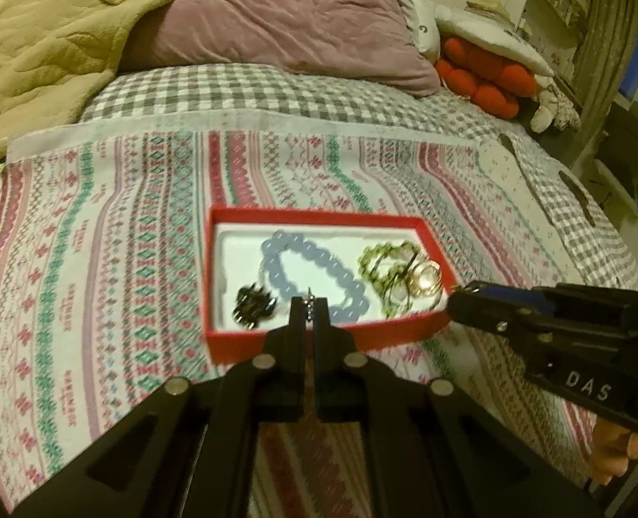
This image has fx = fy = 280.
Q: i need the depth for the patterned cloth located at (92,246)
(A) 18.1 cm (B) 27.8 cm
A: A
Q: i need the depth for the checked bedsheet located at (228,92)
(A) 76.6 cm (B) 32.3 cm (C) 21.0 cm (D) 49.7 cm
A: B
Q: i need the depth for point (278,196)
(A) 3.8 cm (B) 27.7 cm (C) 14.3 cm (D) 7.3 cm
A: B
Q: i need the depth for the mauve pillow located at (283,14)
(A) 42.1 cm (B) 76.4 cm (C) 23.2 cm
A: A
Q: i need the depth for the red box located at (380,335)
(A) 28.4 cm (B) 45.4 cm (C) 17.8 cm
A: C
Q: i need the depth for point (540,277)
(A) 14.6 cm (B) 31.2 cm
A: B
